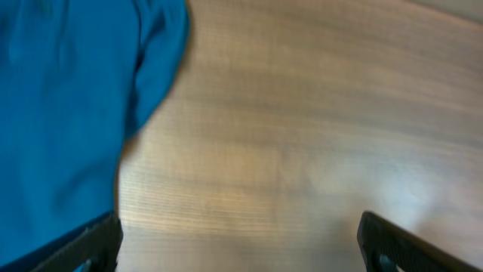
The up/down offset of the cloth located at (91,51) from the tool axis, in the tool frame, is 1.7 inches up.
